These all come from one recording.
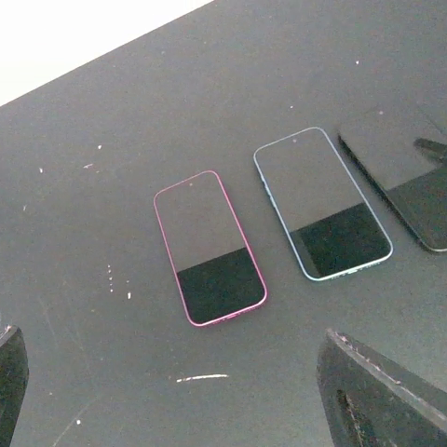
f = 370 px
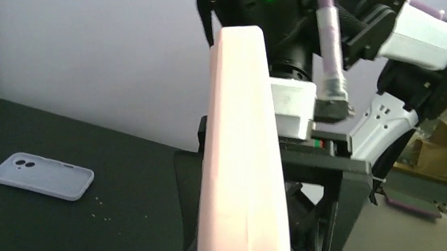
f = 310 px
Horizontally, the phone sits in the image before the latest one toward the right.
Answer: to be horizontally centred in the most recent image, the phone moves right.
